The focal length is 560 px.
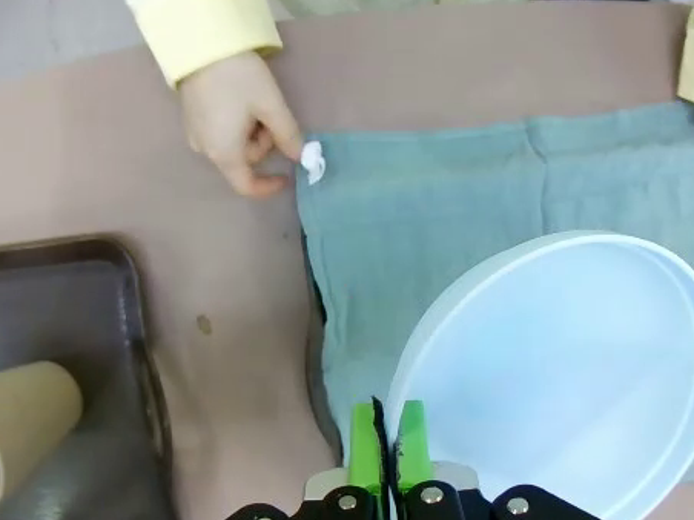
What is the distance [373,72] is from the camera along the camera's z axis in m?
0.442

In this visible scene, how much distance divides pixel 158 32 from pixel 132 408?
289 millimetres

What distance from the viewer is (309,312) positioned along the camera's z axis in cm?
44.1

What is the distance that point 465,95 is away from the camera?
1.468ft

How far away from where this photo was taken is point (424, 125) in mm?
445

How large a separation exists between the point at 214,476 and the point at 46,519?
168mm

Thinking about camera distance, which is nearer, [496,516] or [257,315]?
[496,516]

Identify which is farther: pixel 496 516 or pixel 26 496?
pixel 26 496

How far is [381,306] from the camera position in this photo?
1.332 feet

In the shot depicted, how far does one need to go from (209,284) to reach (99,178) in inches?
4.88

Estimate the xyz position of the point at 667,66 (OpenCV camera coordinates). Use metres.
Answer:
(0.316, -0.189, 0.464)

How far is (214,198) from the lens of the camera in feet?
1.405

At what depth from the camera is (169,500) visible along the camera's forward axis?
0.430 meters

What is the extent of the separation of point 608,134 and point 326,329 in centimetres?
28.0

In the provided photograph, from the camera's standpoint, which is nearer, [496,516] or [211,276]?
[496,516]

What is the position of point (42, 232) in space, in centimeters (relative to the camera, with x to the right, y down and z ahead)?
(-24.7, -2.0, 40.6)

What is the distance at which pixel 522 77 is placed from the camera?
45.0 cm

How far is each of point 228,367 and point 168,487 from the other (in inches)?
4.72

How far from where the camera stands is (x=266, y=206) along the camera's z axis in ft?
1.423

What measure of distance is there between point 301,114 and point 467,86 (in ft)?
0.467

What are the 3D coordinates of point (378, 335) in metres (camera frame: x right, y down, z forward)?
(0.023, 0.055, 0.406)
